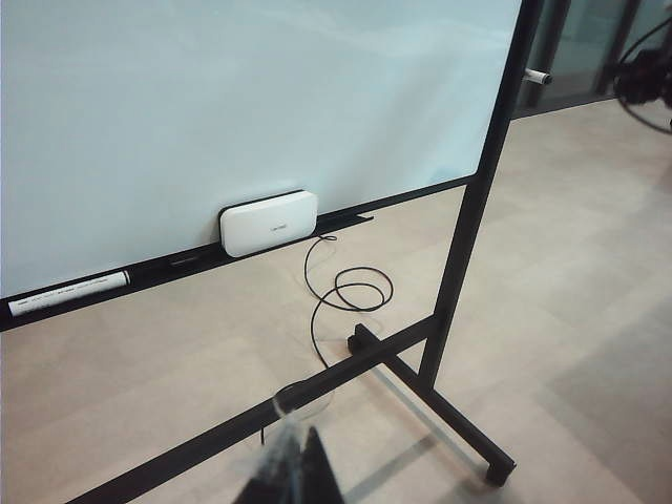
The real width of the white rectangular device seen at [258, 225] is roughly 0.058 m.
